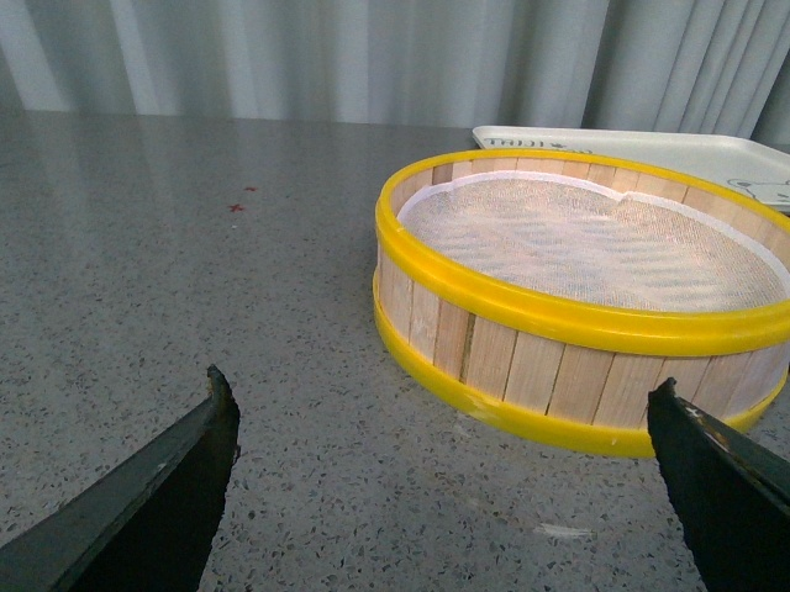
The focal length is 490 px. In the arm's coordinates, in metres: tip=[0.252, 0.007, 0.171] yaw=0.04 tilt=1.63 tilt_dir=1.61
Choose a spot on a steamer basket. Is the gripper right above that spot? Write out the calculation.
Steamer basket: pixel (558, 370)
Spot straight below the gripper: below the picture
Gap right in the picture ≈ 0.055 m
Gap up in the picture ≈ 0.073 m
Picture right, in the arm's axes = (cos(yaw), sin(yaw)) = (cos(0.04), sin(0.04)) = (0.999, 0.040)
Picture up, in the arm's axes = (-sin(yaw), cos(yaw)) = (-0.040, 0.999)
Move = gap right × picture right + gap up × picture up = 0.055 × (0.999, 0.040) + 0.073 × (-0.040, 0.999) = (0.052, 0.075) m
Goal = tip + move = (0.252, 0.007) + (0.052, 0.075) = (0.304, 0.082) m
Length of the move = √(0.052² + 0.075²) = 0.091 m
Lined up (within 0.02 m)? 0.091 ≥ 0.02, so no
